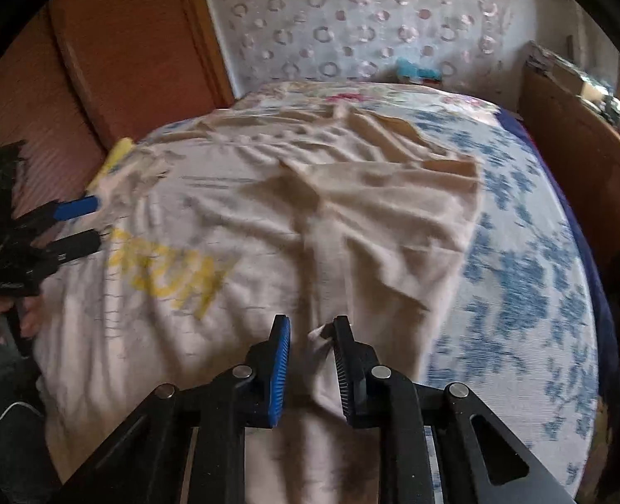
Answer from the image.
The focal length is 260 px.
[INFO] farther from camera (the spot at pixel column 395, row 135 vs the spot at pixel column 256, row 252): the spot at pixel column 395, row 135
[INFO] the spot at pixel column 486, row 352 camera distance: 9 centimetres
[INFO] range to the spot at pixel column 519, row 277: 11 centimetres
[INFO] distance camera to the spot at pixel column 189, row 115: 101 centimetres
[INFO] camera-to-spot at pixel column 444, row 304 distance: 10 centimetres
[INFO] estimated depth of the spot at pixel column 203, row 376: 11 centimetres
